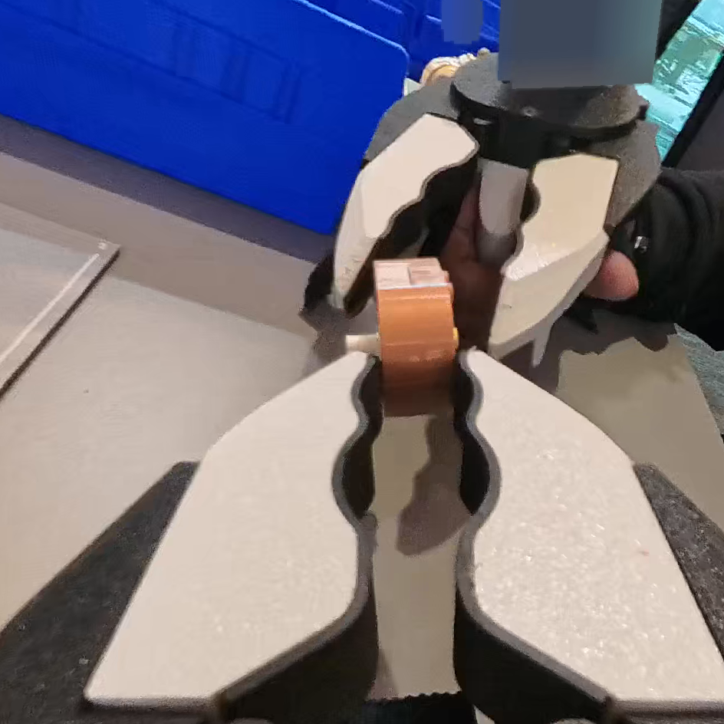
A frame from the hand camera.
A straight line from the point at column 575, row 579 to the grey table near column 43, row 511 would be 15.5 cm long.
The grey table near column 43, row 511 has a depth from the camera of 17.7 cm.
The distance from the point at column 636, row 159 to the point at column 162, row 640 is 21.4 cm.
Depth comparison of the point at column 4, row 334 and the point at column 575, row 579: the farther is the point at column 4, row 334.
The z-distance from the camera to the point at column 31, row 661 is 6.7 cm.
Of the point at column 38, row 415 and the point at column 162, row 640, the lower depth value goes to the point at column 162, row 640.
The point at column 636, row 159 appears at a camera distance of 21.5 cm.
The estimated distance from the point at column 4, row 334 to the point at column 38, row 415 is 3.6 cm.
